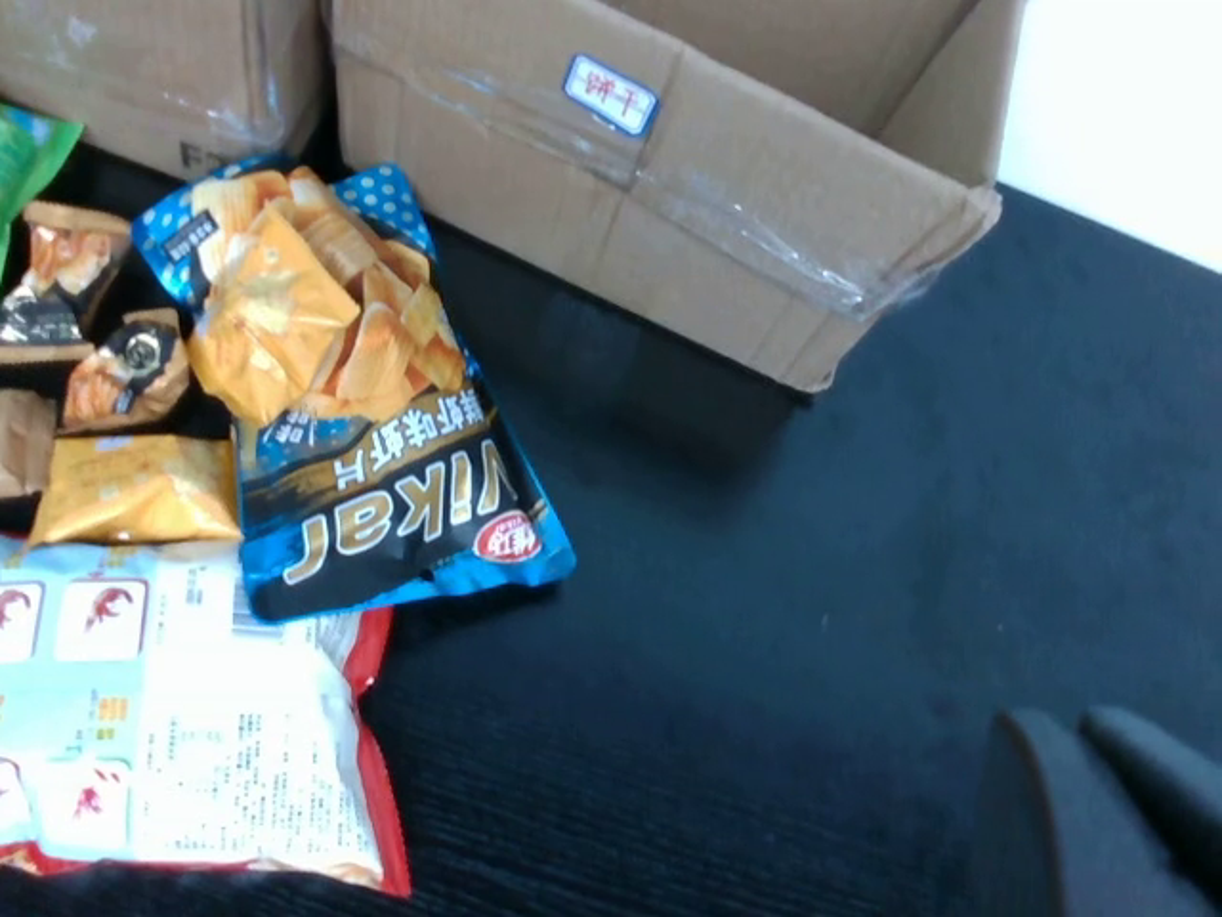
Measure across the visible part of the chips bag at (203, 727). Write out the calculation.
Physical size ≈ 12.7 cm
Edges: (200, 868), (208, 543)
Size in pixels = √((208 - 200)² + (868 - 543)²) = 325 px
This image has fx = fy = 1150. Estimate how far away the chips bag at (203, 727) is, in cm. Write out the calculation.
Distance = focal length · physical size / size in pixels = 1150 · 12.7 / 325 = 44.9 cm
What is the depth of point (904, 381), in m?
0.651
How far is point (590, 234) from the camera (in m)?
0.576
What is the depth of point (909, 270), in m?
0.493
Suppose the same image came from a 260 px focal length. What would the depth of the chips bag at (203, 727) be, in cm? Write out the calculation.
Distance = focal length · physical size / size in pixels = 260 · 12.7 / 325 = 10.2 cm
